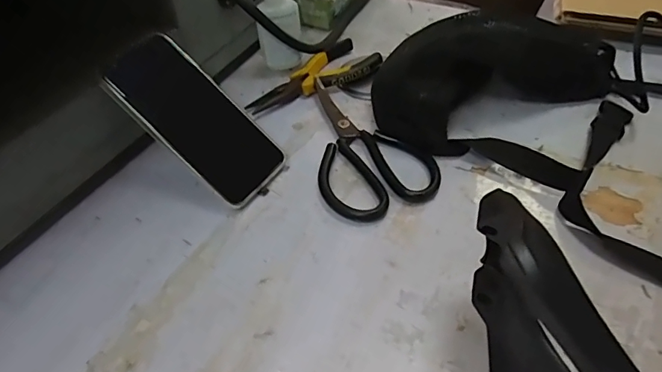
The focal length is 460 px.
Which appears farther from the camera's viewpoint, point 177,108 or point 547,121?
point 547,121

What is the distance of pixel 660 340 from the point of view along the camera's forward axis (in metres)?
0.299

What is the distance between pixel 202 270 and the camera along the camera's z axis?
362 millimetres

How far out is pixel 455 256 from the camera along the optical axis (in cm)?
35.4

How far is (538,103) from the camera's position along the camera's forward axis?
1.552 ft

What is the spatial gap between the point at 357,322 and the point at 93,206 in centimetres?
25.6

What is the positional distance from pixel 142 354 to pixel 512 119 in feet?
1.277

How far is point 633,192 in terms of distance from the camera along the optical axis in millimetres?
385

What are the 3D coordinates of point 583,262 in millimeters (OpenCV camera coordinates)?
(186, 57, 341)

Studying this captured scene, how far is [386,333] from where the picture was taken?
0.318m

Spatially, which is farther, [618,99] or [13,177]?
[618,99]

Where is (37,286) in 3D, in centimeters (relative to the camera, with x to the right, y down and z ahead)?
(-22.8, 7.8, 35.9)

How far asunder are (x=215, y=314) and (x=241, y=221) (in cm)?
8.5

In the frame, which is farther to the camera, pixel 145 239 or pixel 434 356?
pixel 145 239

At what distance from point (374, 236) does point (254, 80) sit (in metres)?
0.259

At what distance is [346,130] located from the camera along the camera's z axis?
450mm

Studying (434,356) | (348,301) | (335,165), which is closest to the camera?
(434,356)

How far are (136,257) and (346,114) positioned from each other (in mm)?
246

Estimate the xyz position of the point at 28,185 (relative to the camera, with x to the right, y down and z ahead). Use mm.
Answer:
(-234, 0, 358)

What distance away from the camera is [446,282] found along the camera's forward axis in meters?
0.342

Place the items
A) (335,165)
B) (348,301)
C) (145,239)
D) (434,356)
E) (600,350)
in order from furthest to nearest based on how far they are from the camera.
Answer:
(335,165) → (145,239) → (348,301) → (434,356) → (600,350)

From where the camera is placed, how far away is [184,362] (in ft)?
1.020

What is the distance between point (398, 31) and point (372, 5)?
0.266ft
